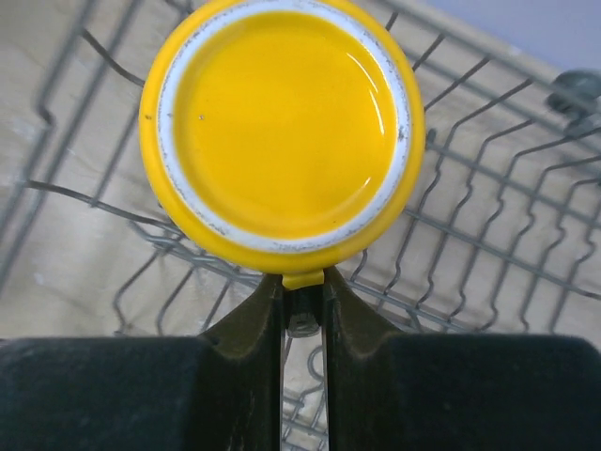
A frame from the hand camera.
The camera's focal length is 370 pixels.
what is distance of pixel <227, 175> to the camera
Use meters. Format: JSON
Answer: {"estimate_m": 0.107}
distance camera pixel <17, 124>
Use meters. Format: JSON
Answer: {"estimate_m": 0.274}
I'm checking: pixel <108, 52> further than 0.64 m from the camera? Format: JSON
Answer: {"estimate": false}
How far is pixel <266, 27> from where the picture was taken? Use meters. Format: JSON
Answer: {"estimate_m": 0.106}
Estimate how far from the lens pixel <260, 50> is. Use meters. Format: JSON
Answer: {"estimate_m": 0.107}
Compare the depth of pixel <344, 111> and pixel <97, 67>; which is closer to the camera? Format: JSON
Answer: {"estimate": "pixel <344, 111>"}
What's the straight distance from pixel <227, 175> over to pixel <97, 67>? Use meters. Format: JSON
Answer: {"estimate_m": 0.247}
